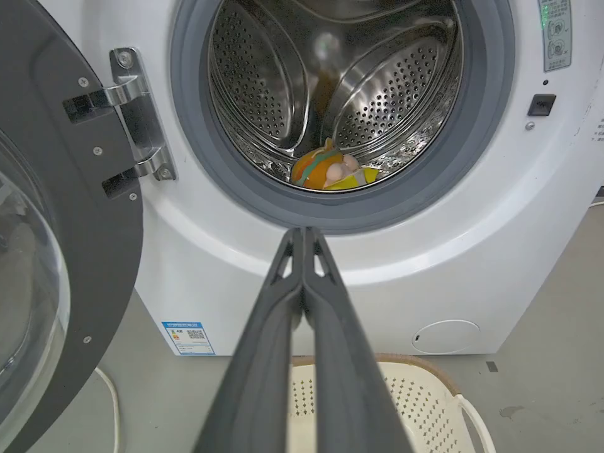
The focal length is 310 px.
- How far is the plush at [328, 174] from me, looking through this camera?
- 0.529 m
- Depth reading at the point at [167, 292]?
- 0.478 m
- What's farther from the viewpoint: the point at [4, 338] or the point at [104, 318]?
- The point at [104, 318]
